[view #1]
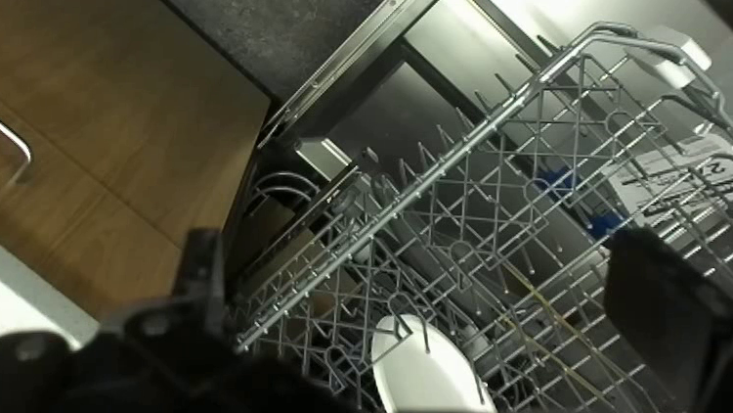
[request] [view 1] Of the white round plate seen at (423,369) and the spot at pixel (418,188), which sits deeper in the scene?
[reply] From the camera's viewpoint, the farther of the white round plate seen at (423,369) and the spot at pixel (418,188) is the white round plate seen at (423,369).
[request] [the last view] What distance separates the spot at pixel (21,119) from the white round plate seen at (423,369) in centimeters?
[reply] As the crow flies, the spot at pixel (21,119) to the white round plate seen at (423,369) is 42.7 centimeters.
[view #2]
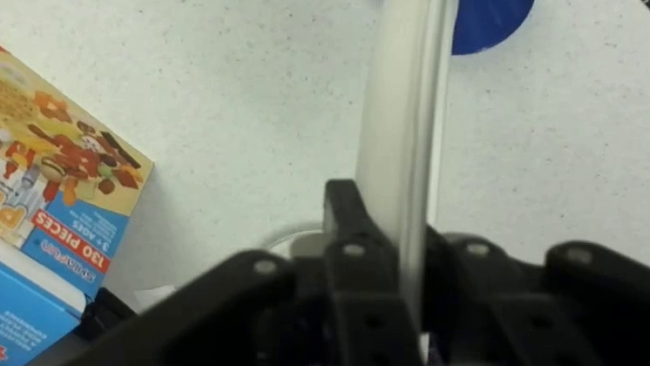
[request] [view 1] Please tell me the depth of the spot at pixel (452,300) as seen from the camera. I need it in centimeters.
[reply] The estimated depth of the spot at pixel (452,300) from the camera is 79.6 centimeters.
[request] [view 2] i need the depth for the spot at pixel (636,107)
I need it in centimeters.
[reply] Along the camera's viewing axis, the spot at pixel (636,107) is 51.1 centimeters out.
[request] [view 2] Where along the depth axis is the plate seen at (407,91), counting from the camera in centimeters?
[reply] The camera's distance to the plate seen at (407,91) comes out to 15.5 centimeters.
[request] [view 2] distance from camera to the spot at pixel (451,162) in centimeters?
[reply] The camera is separated from the spot at pixel (451,162) by 55.2 centimeters.
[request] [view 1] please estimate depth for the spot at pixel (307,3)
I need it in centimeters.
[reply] From where the picture was taken, the spot at pixel (307,3) is about 120.0 centimeters away.
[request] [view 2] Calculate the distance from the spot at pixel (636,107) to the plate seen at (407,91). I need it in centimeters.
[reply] The segment joining the spot at pixel (636,107) and the plate seen at (407,91) has a length of 41.5 centimeters.
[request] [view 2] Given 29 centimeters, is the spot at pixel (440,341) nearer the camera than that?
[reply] Yep
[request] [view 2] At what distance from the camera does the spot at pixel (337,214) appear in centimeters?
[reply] The distance from the camera to the spot at pixel (337,214) is 14.9 centimeters.
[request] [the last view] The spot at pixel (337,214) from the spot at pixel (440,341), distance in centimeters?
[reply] The straight-line distance between the spot at pixel (337,214) and the spot at pixel (440,341) is 3.7 centimeters.
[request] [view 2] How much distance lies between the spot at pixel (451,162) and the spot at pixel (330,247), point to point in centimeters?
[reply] The 3D distance between the spot at pixel (451,162) and the spot at pixel (330,247) comes to 43.4 centimeters.
